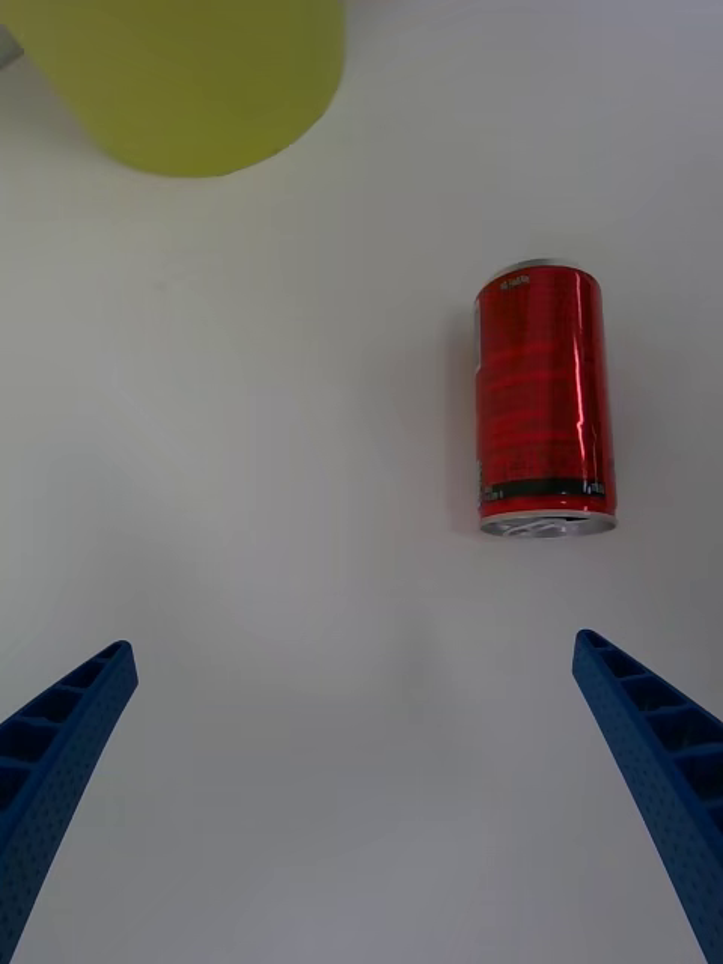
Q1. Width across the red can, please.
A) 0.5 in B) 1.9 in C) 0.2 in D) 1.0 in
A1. B) 1.9 in

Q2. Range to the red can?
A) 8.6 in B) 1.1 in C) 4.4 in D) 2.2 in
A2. A) 8.6 in

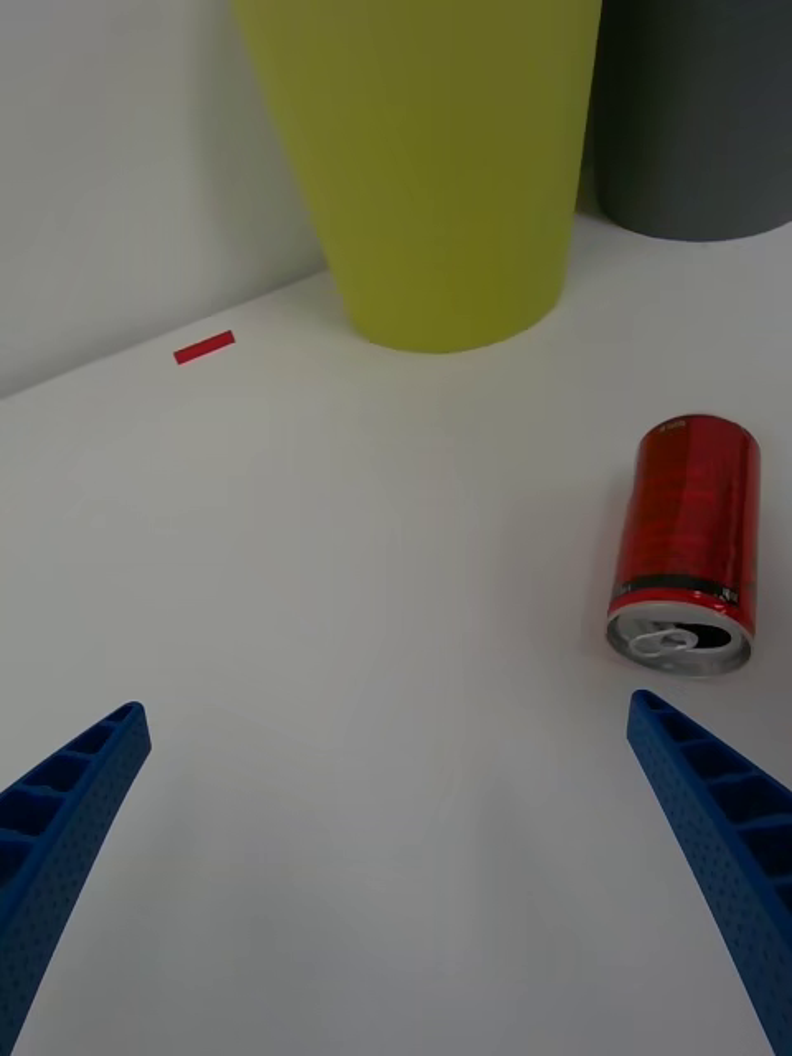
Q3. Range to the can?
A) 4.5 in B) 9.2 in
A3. B) 9.2 in

